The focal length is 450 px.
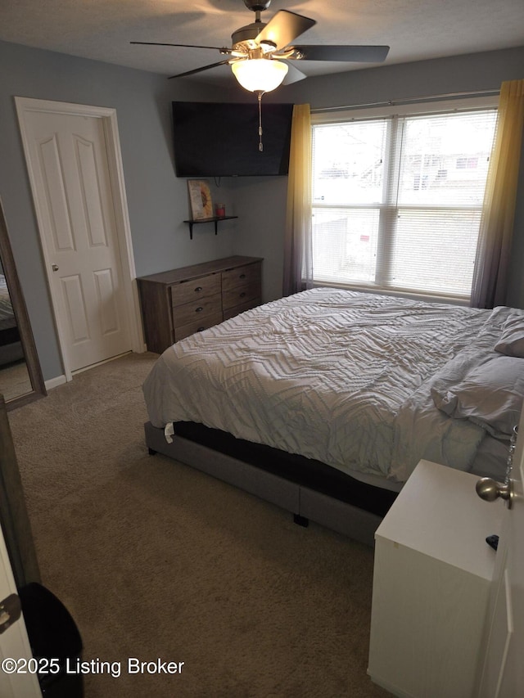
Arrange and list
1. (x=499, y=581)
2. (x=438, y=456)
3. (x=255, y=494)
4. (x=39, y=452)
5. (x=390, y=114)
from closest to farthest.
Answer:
(x=499, y=581)
(x=438, y=456)
(x=255, y=494)
(x=39, y=452)
(x=390, y=114)

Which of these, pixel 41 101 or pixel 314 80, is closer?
pixel 41 101

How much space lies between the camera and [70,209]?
3688 mm

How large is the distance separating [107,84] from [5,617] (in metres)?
4.01

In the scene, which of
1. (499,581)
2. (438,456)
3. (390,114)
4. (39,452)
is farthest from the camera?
(390,114)

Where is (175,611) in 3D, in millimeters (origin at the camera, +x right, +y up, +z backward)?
(-342, -1040, -1762)

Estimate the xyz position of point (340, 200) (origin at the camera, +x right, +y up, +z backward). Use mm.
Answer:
(789, 1504, -4492)

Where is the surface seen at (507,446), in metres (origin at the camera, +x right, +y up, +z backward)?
(0.91, -0.36, -1.66)

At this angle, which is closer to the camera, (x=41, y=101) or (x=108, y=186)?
(x=41, y=101)

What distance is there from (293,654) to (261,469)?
812 millimetres

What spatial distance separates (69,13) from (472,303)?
140 inches

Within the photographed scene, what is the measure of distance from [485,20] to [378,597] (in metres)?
3.29

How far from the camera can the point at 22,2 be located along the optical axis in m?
2.33

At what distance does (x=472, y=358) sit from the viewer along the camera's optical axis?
2240 mm

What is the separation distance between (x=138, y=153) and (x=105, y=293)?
4.30 feet

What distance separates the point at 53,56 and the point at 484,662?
13.7 feet

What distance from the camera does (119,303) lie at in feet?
14.0

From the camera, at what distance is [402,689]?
1400 millimetres

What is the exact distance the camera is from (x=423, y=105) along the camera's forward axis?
3775 millimetres

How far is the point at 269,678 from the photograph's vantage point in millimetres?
1512

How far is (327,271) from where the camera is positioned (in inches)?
189

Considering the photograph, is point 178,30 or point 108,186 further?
point 108,186

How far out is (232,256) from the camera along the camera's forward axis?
536 centimetres
